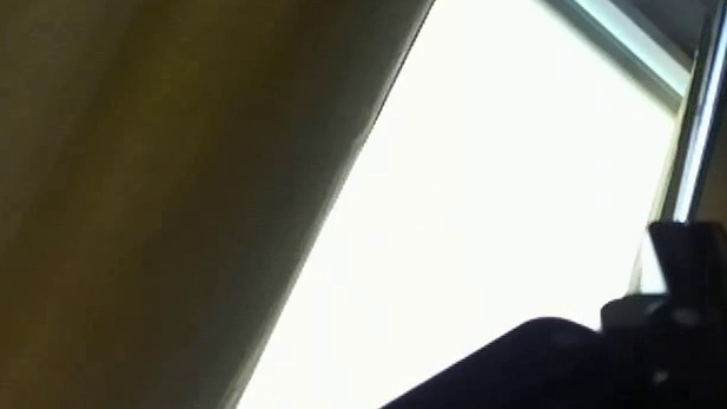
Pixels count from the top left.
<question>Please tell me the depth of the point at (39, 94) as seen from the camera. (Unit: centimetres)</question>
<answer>~65.3 centimetres.</answer>
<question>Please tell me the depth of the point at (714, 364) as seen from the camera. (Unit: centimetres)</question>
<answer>~10.6 centimetres.</answer>
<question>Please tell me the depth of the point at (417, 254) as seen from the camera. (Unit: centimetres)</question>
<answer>~107.2 centimetres.</answer>
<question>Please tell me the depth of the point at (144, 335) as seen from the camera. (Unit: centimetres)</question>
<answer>~68.3 centimetres.</answer>
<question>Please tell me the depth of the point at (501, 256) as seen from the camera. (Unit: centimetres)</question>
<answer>~114.0 centimetres.</answer>
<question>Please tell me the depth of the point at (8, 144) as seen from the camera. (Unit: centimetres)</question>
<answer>~63.9 centimetres.</answer>
